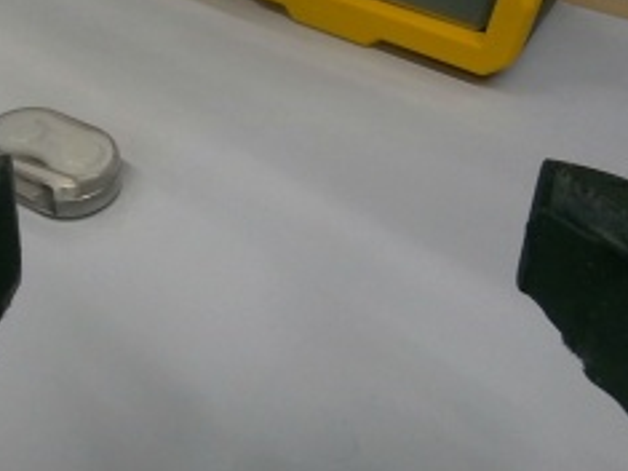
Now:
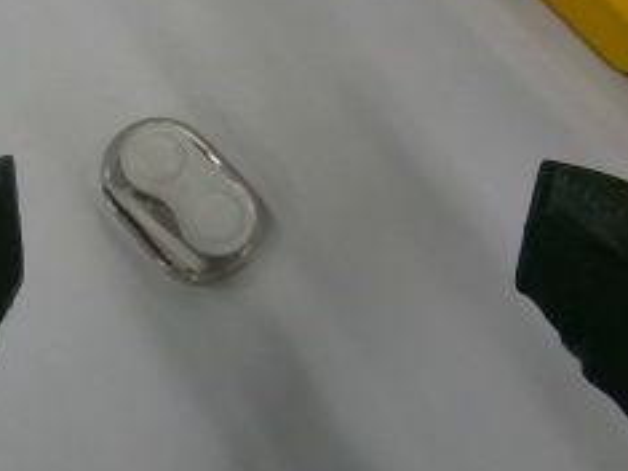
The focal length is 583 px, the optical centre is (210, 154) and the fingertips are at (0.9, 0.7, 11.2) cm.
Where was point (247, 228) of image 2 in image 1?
[108, 155]
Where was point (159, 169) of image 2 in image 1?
[26, 136]
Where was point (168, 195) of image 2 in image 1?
[36, 151]
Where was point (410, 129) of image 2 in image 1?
[230, 99]
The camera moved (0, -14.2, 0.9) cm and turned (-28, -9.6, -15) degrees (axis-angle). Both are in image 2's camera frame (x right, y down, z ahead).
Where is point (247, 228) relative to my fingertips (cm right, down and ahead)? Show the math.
Match in image 1: (108, 155)
Lens distortion: small
Corrected for the turn = (108, 155) rotated by (28, 9.6, 15) degrees = (245, -167)
Shift in y = -167 − 228 = -395 px
Pixels from centre = -167 − 154 = -321 px
Depth = (focal length × move down − pixels from centre × move ahead) ÷ shift = (583 × (-14.2) − (-321) × 0.9) ÷ (-395) = (-8278.6 − (-288.9)) ÷ (-395) = -7989.7 ÷ (-395) = 20.2 cm
Right of the camera = (x − centre x) × depth ÷ focal length = (247 − 210) × 20.2 ÷ 583 = 1.3 cm
Down from the camera = (y − centre y) × depth ÷ focal length = (228 − 154) × 20.2 ÷ 583 = 2.6 cm
Offset = (right, down, depth) − fingertips = (1.3, 2.6, 20.2) − (0.9, 0.7, 11.2) = (0.4, 1.9, 9.0) cm
If I closed now, would that point be between the fingertips? no
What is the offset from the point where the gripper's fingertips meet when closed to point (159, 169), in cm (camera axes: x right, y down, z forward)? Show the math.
Match in image 1: (26, 136)
Lens distortion: small
Corrected for the turn = (26, 136) rotated by (28, 9.6, 15) degrees = (161, -213)
Shift in y = -213 − 169 = -382 px
Pixels from centre = -213 − 154 = -367 px
Depth = (focal length × move down − pixels from centre × move ahead) ÷ shift = (583 × (-14.2) − (-367) × 0.9) ÷ (-382) = (-8278.6 − (-330.3)) ÷ (-382) = -7948.3 ÷ (-382) = 20.8 cm
Right of the camera = (x − centre x) × depth ÷ focal length = (159 − 210) × 20.8 ÷ 583 = -1.8 cm
Down from the camera = (y − centre y) × depth ÷ focal length = (169 − 154) × 20.8 ÷ 583 = 0.5 cm
Offset = (right, down, depth) − fingertips = (-1.8, 0.5, 20.8) − (0.9, 0.7, 11.2) = (-2.7, -0.2, 9.6) cm
If I closed now, would that point be between the fingertips? no
